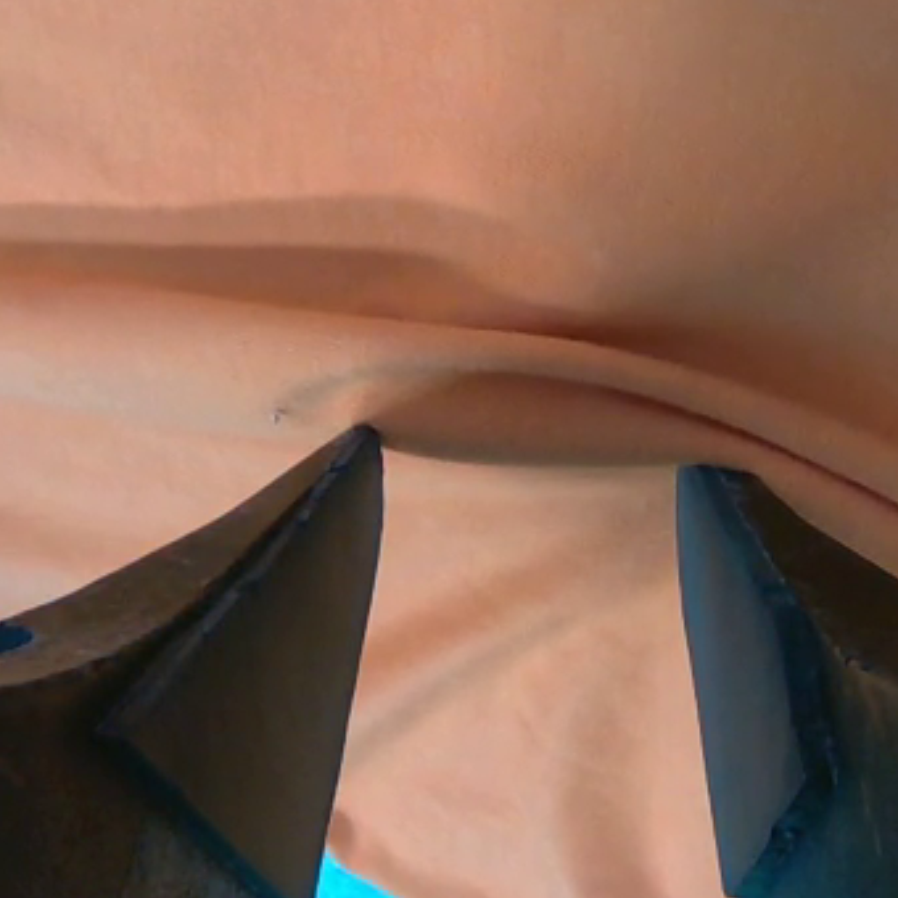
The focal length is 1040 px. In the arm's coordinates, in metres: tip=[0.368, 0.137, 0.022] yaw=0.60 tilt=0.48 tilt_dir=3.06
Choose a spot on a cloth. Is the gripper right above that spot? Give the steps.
Cloth: pixel (843, 99)
Where the gripper would land: (532, 444)
Offset right in the image ≈ 0.036 m
Offset up in the image ≈ 0.056 m
Image right, in the arm's axes = (cos(yaw), sin(yaw)) = (cos(0.60), sin(0.60)) = (0.825, 0.565)
Image up, in the arm's axes = (-sin(yaw), cos(yaw)) = (-0.565, 0.825)
Move = offset right · image right + offset up · image up = 0.036 · (0.825, 0.565) + 0.056 · (-0.565, 0.825) = (-0.002, 0.067) m
Target = tip + move = (0.368, 0.137) + (-0.002, 0.067) = (0.366, 0.204) m
Distance to move = √((-0.002)² + 0.067²) = 0.067 m
Lined up (within 0.02 m)? 0.067 ≥ 0.02, so no
